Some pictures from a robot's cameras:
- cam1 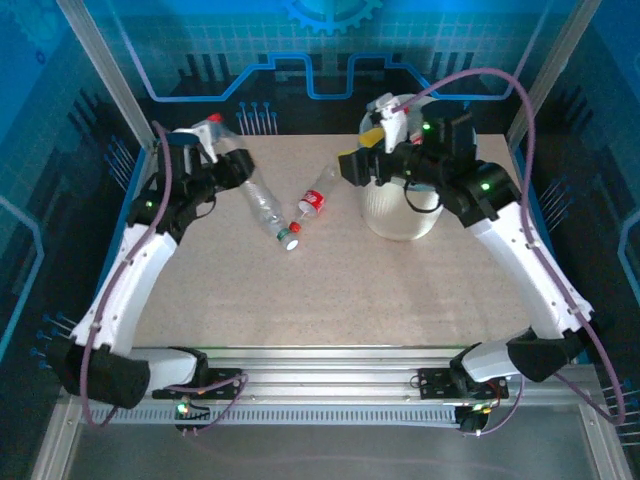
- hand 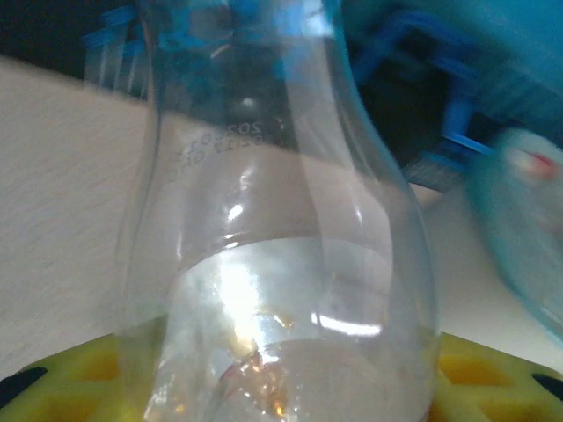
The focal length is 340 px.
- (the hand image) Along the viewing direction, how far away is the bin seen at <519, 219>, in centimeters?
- 28.5 cm
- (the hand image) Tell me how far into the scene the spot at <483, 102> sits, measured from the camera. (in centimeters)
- 58.4 cm
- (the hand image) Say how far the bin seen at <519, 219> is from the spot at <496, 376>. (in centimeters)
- 27.7 cm
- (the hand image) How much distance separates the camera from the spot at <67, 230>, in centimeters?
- 38.4 cm
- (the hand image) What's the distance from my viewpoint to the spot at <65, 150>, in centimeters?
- 42.7 cm
